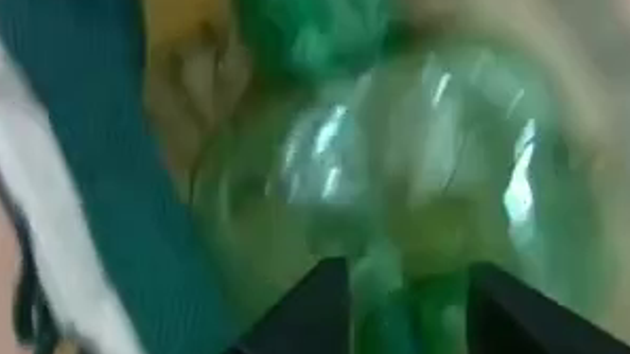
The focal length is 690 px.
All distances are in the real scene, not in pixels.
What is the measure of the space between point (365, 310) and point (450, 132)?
3.9 cm

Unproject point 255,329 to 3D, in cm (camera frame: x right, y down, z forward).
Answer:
(-0.7, 1.8, 7.9)

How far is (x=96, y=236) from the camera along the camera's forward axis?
11.6cm

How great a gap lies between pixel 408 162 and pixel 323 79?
0.024m

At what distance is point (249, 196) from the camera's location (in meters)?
0.133

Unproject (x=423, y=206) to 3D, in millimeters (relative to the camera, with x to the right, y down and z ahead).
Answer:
(21, 6, 130)

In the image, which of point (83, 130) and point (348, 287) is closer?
point (348, 287)

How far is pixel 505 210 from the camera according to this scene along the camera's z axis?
0.131 m

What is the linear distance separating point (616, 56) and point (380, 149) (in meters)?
0.067

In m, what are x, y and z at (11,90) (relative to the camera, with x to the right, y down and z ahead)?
(-0.056, -0.016, 0.131)

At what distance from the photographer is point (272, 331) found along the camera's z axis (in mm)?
78

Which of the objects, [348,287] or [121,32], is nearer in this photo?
[348,287]

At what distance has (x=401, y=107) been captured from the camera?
13.4 centimetres

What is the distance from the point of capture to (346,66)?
0.137 meters

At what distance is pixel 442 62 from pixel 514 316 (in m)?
0.067

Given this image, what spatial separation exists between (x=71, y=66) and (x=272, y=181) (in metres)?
0.045

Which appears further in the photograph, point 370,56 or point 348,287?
point 370,56

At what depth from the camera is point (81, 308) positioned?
0.112 m

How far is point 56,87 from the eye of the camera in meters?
0.132

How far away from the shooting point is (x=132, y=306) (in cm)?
11.2

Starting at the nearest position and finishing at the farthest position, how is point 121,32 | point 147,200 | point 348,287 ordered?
point 348,287
point 147,200
point 121,32

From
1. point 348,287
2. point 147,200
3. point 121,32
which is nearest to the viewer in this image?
point 348,287
